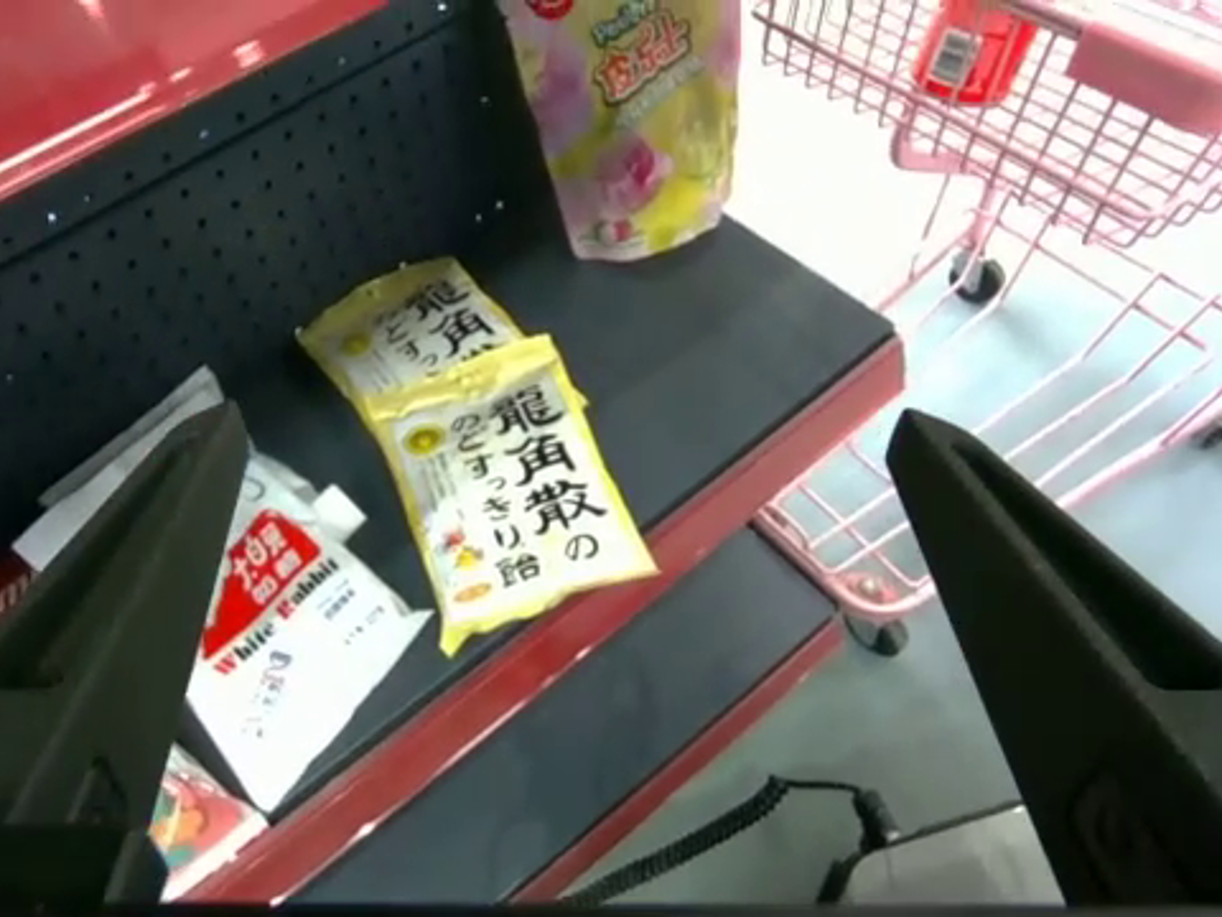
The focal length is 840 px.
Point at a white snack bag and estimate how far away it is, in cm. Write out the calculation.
Pixel: (311, 625)
Edge pixels: (197, 715), (339, 545)
Apparent span = √((339 - 197)² + (715 - 545)²) = 222 px
Physical span ≈ 12.1 cm
Depth = focal length × physical span / apparent span = 840 × 12.1 / 222 = 45.8 cm
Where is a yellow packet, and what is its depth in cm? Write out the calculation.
Pixel: (515, 508)
Edge pixels: (410, 526), (597, 452)
Apparent span = √((597 - 410)² + (526 - 452)²) = 201 px
Physical span ≈ 12.5 cm
Depth = focal length × physical span / apparent span = 840 × 12.5 / 201 = 52.2 cm
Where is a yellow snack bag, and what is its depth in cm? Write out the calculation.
Pixel: (418, 319)
Edge pixels: (326, 372), (479, 291)
Apparent span = √((479 - 326)² + (372 - 291)²) = 173 px
Physical span ≈ 12.6 cm
Depth = focal length × physical span / apparent span = 840 × 12.6 / 173 = 61.2 cm
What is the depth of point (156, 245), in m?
0.523
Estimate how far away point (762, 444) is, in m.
0.557
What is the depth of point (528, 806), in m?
0.825
